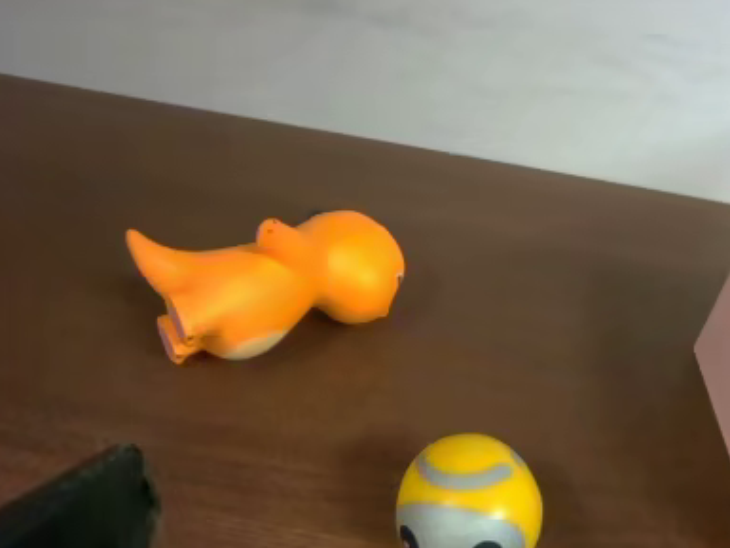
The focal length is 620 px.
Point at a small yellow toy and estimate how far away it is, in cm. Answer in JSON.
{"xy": [469, 509], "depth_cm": 22.1}
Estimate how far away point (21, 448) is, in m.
0.271
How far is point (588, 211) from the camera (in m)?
0.559
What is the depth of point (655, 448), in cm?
33.0
